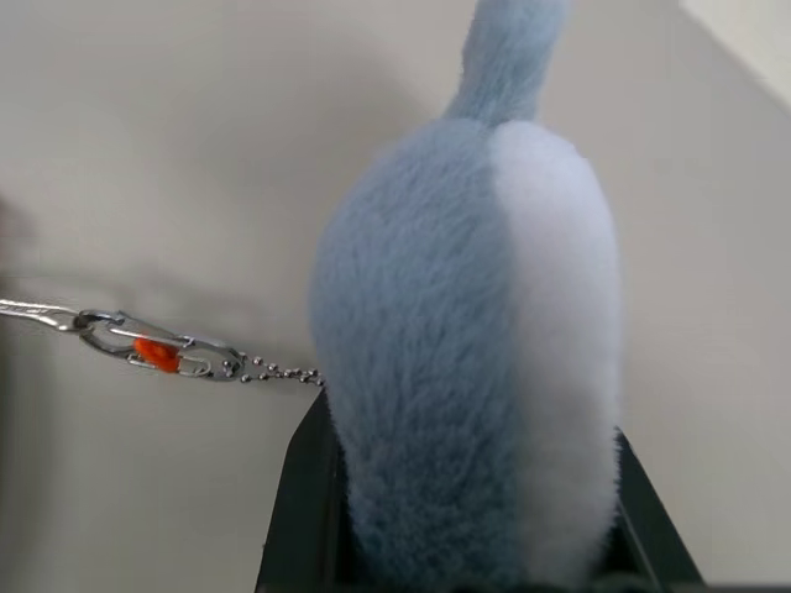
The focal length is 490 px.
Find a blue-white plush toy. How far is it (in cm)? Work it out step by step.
Pixel: (465, 293)
Edge pixels: (311, 295), (618, 292)
Size in pixels = √((618 - 311)² + (295 - 292)²) = 307 px
Physical size ≈ 3.8 cm
Distance = focal length · physical size / size in pixels = 490 · 3.8 / 307 = 6.1 cm
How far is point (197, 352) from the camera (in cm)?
11.1
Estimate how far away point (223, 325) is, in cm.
11.4
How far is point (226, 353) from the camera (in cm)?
11.1
